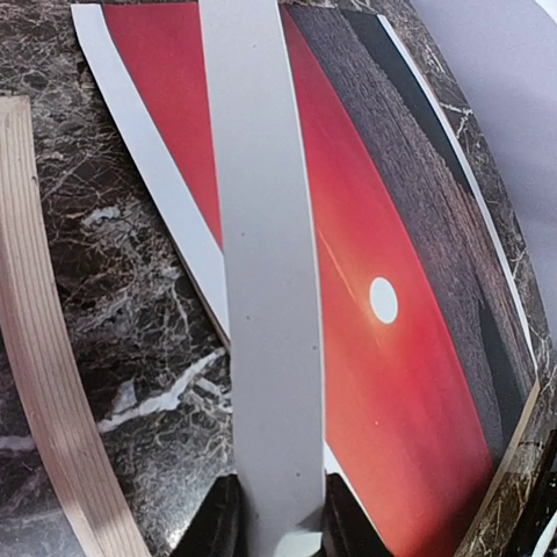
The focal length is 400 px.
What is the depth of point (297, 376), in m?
0.08
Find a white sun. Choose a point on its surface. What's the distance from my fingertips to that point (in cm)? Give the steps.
Where the fingertips would meet: at (279, 491), depth ~ 9.2 cm
White sun: at (384, 301), depth ~ 21.8 cm
Forward = object depth - fingertip depth = 21.8 - 9.2 = 12.6 cm
Right of the fingertips ~ 6.2 cm
Down from the fingertips ~ -4.2 cm
Distance = sqrt(forward**2 + right**2 + down**2) = sqrt(12.6**2 + 6.2**2 + (-4.2)**2) = 14.7 cm
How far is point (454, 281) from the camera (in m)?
0.27
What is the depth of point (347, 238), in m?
0.21
